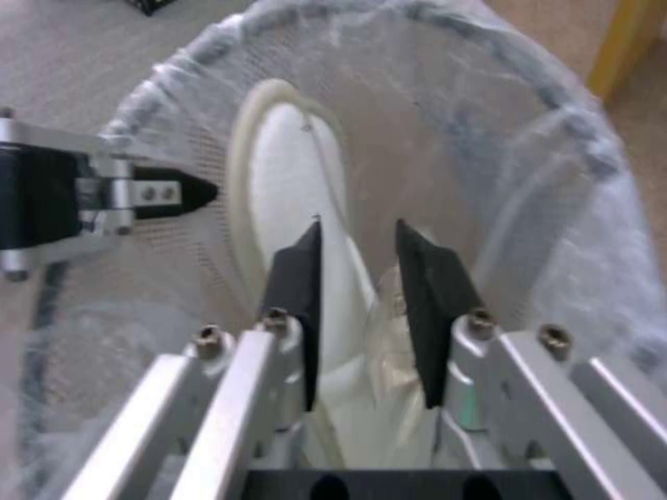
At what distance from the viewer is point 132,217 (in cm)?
13.6

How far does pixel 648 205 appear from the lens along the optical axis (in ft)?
1.772

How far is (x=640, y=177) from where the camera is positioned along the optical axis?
574 millimetres

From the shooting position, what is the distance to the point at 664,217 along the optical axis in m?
0.524

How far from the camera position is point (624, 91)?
0.700m
